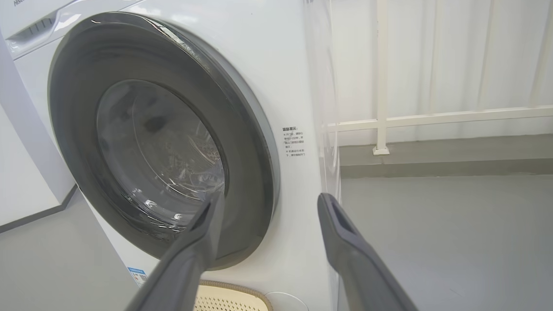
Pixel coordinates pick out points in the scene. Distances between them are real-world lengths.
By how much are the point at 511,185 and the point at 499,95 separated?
0.398 metres

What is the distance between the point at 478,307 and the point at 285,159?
0.611m

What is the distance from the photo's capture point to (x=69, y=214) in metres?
1.361

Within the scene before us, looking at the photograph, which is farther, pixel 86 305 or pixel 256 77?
pixel 86 305

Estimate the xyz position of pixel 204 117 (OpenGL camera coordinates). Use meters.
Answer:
(-0.104, 0.054, -0.339)

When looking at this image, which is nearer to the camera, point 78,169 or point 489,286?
point 78,169

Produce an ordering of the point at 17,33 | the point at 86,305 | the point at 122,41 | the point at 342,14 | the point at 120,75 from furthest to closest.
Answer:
the point at 342,14 → the point at 86,305 → the point at 17,33 → the point at 120,75 → the point at 122,41

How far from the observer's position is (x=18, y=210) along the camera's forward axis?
137.1 centimetres

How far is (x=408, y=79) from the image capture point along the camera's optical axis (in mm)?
1142

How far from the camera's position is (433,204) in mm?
917

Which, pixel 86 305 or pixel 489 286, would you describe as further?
pixel 86 305

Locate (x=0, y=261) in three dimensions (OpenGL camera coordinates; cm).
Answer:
(-142.2, -53.6, -102.0)

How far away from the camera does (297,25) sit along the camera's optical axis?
298 mm

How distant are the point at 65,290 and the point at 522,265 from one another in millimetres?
1469

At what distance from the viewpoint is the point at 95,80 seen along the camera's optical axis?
391 millimetres

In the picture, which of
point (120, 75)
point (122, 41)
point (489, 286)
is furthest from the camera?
point (489, 286)

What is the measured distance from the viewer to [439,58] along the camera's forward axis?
3.551 feet

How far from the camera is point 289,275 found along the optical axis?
0.472 m

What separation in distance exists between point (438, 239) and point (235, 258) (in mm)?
685

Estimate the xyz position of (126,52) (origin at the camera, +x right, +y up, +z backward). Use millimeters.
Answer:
(-209, 144, -329)

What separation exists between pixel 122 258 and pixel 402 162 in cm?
116.9

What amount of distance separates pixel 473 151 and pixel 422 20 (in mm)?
616

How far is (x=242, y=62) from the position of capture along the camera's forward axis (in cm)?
33.2
